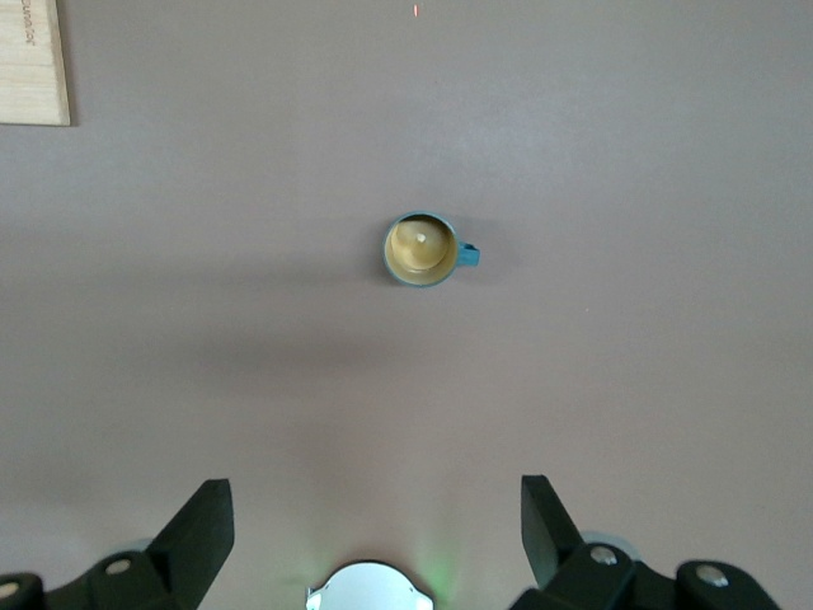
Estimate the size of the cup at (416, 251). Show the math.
Real size ~ 9.0 cm
Endpoints: (386, 266), (454, 233)
Size in pixels = sqrt((454 - 386)**2 + (266 - 233)**2) = 76 px
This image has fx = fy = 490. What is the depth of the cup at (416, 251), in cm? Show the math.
Distance from the camera = focal length * real size / size in pixels = 490 * 9.0 / 76 = 58.0 cm
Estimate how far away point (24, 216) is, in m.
0.62
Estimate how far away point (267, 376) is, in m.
0.66
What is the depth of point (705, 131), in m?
0.58
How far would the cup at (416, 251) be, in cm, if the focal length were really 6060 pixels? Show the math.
Distance from the camera = focal length * real size / size in pixels = 6060 * 9.0 / 76 = 717.6 cm
